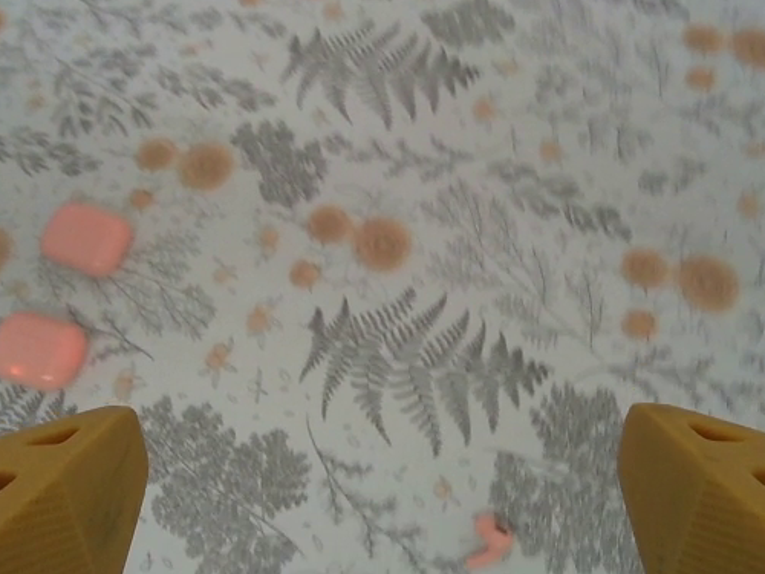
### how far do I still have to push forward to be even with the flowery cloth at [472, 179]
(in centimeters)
Approx. 33.1 cm

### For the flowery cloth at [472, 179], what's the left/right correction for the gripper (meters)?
0.066 m right

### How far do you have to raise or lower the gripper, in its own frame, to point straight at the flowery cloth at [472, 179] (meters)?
0.095 m down

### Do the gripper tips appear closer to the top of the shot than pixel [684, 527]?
Yes

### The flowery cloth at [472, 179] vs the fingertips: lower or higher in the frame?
Higher

